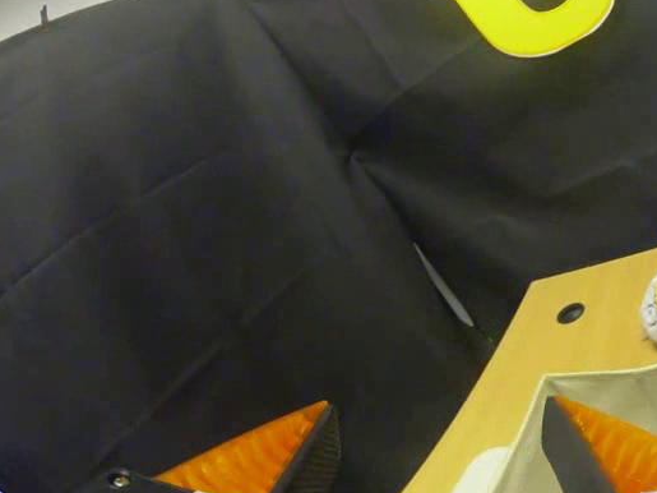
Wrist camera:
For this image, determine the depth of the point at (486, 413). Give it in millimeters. 637
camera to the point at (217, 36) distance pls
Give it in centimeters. 90.1
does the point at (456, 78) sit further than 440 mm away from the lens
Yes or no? yes
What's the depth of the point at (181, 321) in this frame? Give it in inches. 28.6
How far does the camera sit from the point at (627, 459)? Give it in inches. 3.1
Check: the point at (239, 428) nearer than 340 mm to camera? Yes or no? no
